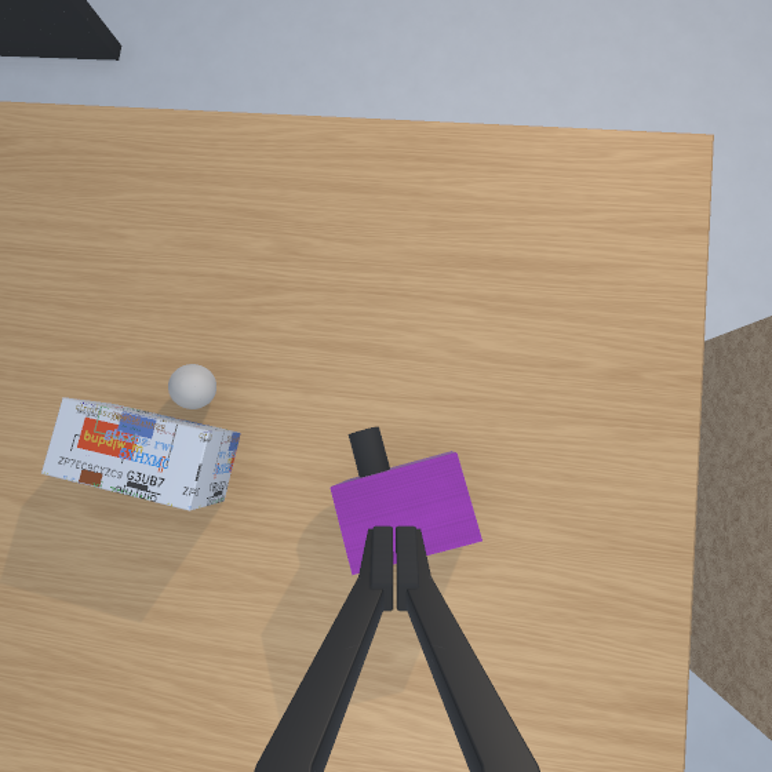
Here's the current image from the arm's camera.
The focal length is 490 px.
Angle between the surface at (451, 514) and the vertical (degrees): 90
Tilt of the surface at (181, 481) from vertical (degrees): 90
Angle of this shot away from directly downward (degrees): 9
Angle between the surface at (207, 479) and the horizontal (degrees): 90
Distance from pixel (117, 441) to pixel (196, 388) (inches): 2.3
